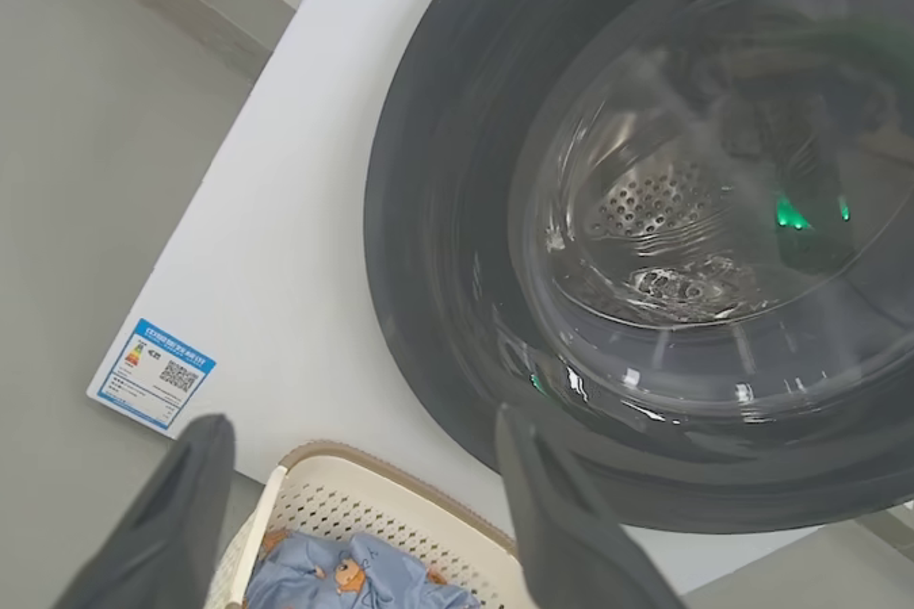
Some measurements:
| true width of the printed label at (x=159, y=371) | 6.1 centimeters. |
